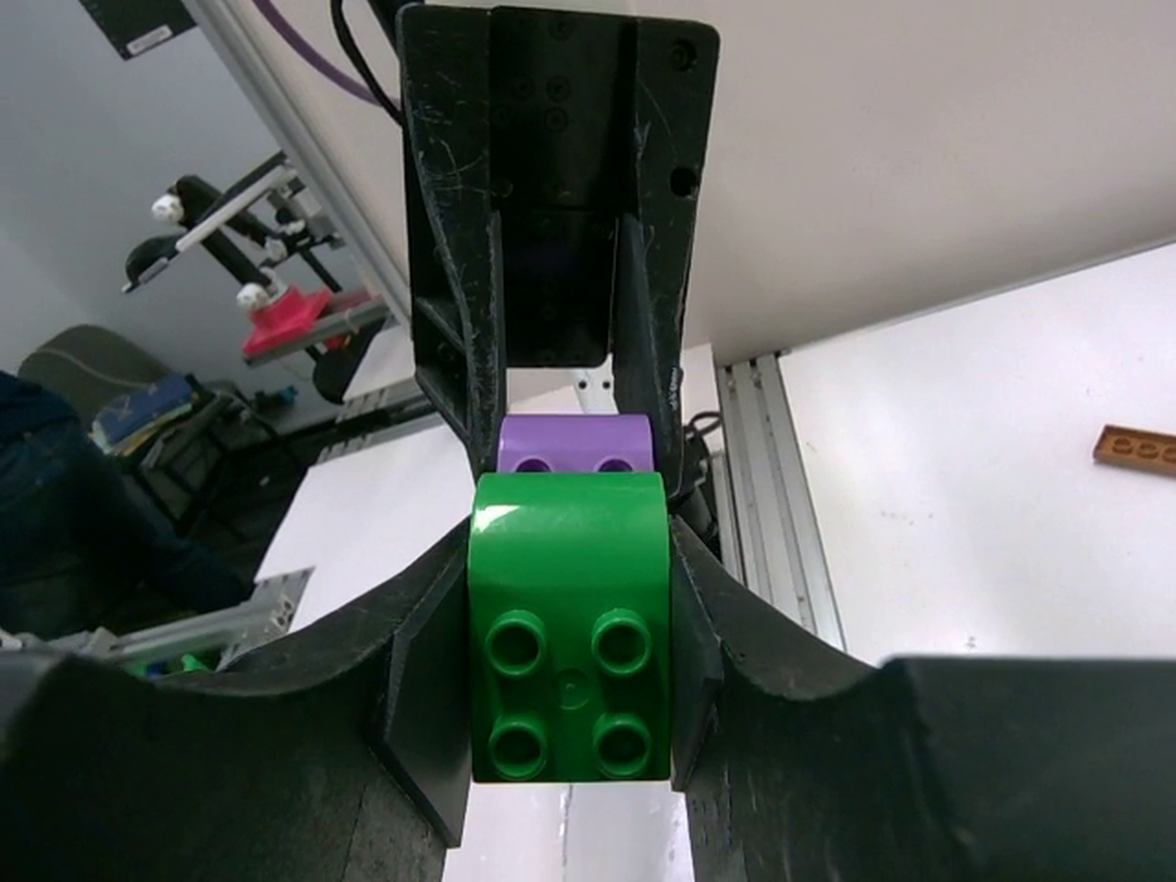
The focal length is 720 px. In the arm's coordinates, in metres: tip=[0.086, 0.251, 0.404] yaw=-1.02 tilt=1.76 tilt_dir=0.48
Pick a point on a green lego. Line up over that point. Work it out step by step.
Green lego: pixel (570, 550)
Spot straight below the gripper: (575, 528)
Offset right in the picture ≈ 0.009 m
Offset up in the picture ≈ -0.027 m
Picture right, in the arm's axes = (cos(yaw), sin(yaw)) = (cos(-1.02), sin(-1.02)) = (0.523, -0.852)
Picture up, in the arm's axes = (-sin(yaw), cos(yaw)) = (0.852, 0.523)
Move = offset right × picture right + offset up × picture up = 0.009 × (0.523, -0.852) + (-0.027) × (0.852, 0.523) = (-0.018, -0.022) m
Goal = tip + move = (0.086, 0.251) + (-0.018, -0.022) = (0.068, 0.229) m
Distance to move = √((-0.018)² + (-0.022)²) = 0.028 m
Already lined up (within 0.02 m)? 0.028 ≥ 0.02, so no
